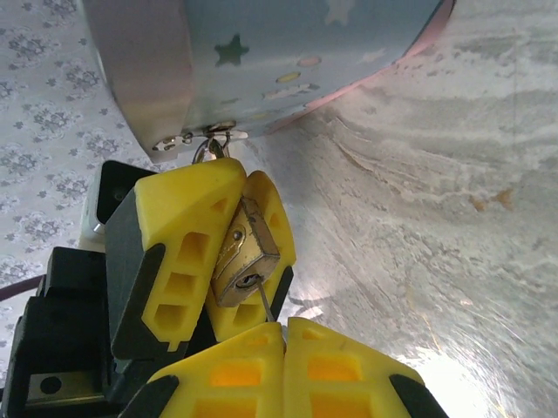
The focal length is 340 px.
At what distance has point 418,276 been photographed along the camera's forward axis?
0.368ft

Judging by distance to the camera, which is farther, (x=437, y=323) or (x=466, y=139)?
(x=437, y=323)

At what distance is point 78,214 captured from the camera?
589mm

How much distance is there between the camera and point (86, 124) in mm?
578

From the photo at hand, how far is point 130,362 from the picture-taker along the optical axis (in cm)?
10.8

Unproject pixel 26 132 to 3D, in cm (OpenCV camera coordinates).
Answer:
(-41.6, -12.6, 55.2)

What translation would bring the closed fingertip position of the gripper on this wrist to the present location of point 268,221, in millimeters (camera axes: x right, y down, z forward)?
(-5, -31, 29)

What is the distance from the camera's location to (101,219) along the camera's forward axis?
0.562ft

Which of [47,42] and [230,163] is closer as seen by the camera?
[230,163]

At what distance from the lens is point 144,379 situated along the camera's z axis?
112mm

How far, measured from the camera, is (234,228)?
11.4cm

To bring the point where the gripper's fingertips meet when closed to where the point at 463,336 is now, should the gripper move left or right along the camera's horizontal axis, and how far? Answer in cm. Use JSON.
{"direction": "right", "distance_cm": 5.3}

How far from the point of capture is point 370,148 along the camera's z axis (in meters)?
0.119

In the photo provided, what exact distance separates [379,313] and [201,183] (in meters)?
0.092

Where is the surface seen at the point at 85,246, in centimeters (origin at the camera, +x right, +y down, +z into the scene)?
(-10.1, 1.9, 17.5)

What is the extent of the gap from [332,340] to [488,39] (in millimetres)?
73

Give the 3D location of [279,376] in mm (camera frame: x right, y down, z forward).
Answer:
(0, 31, 63)

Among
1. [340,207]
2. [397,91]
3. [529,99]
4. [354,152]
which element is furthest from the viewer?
[340,207]

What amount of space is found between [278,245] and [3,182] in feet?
2.032

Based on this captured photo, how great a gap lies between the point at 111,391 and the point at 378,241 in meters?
0.107

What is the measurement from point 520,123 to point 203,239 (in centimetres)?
9.0

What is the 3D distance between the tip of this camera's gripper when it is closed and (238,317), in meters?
0.040

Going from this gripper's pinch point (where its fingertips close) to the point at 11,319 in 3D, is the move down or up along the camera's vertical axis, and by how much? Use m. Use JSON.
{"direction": "down", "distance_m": 0.152}

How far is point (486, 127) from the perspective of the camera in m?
0.075

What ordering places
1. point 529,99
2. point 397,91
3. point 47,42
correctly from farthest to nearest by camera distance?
point 47,42, point 397,91, point 529,99

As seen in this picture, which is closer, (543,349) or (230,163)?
(543,349)

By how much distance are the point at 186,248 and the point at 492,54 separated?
96 millimetres
